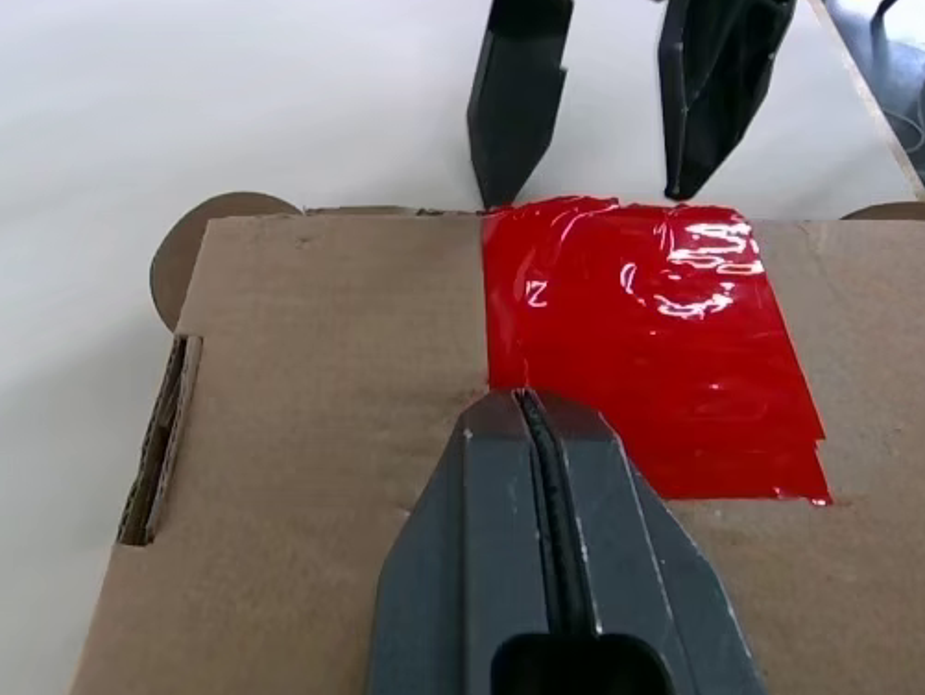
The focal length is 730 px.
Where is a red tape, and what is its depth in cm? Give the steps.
Location: (634, 311)
Edge pixels: (488, 350), (792, 350)
Apparent span = 792 - 488 = 304 px
Real span ≈ 4.7 cm
Depth = focal length × real span / apparent span = 730 × 4.7 / 304 = 11.3 cm
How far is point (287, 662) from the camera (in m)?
0.083
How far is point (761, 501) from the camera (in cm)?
9.7
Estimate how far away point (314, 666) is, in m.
0.083
